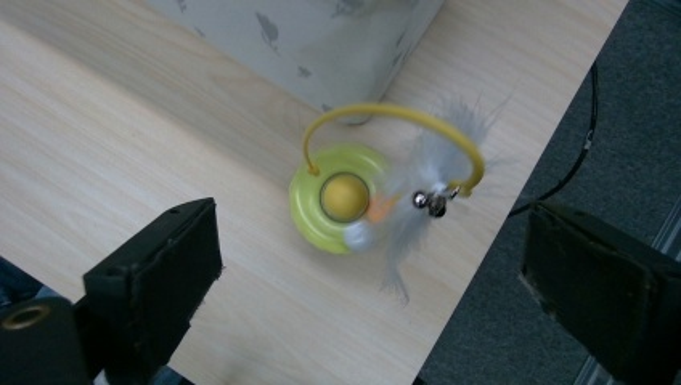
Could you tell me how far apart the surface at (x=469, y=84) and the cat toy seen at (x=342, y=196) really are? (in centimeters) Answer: 17.4 cm
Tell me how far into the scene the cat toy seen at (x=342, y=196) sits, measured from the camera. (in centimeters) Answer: 24.9 cm
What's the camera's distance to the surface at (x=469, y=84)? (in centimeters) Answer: 32.3 cm
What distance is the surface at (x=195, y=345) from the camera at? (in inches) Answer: 12.1 in
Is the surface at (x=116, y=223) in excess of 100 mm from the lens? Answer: yes
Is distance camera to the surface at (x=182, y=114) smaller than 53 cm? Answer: yes
